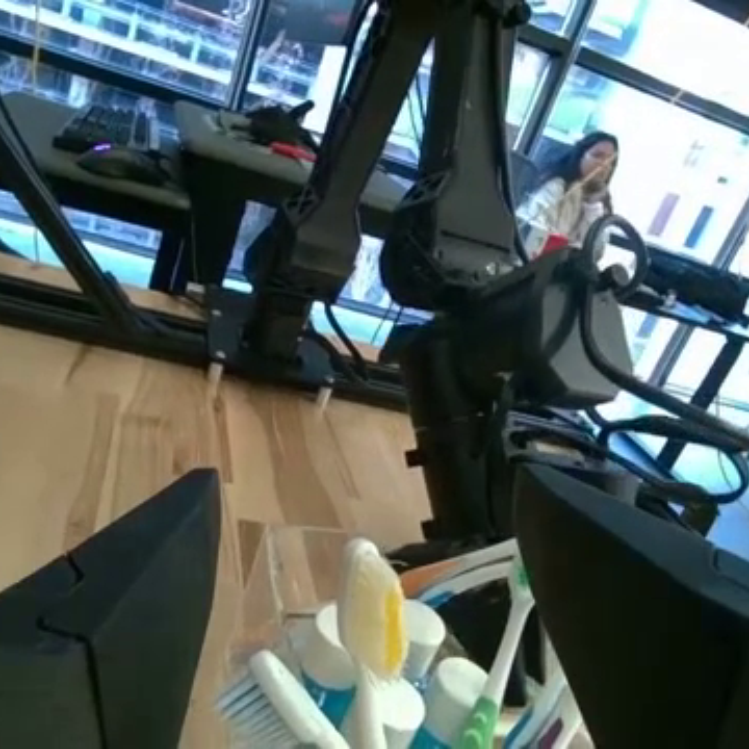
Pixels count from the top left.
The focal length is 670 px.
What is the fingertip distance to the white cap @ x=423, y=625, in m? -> ~0.152 m.
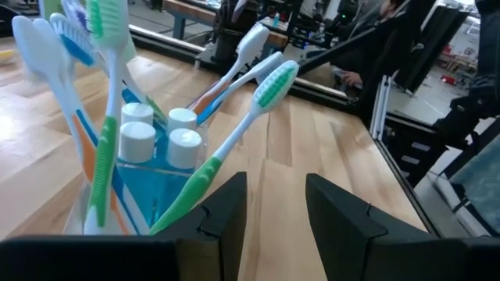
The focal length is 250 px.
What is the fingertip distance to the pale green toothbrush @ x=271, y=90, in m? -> ~0.047 m.
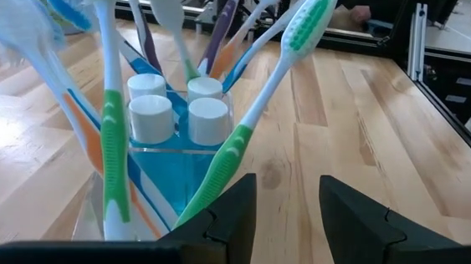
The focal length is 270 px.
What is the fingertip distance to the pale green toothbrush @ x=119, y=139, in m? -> ~0.078 m.
